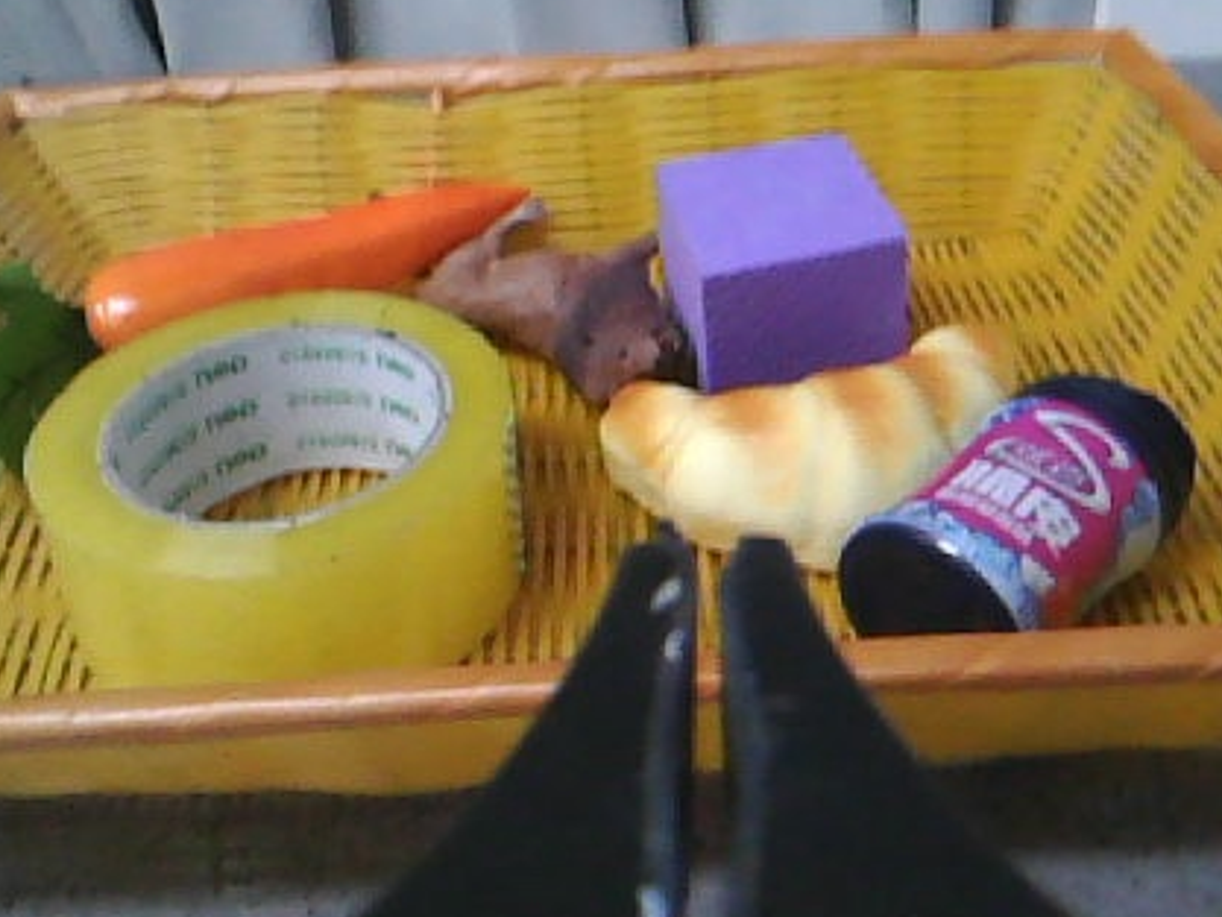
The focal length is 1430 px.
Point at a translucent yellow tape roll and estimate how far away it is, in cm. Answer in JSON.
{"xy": [235, 396], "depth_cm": 37.7}
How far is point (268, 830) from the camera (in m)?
0.305
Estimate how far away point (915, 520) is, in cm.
30.3
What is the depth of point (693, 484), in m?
0.355
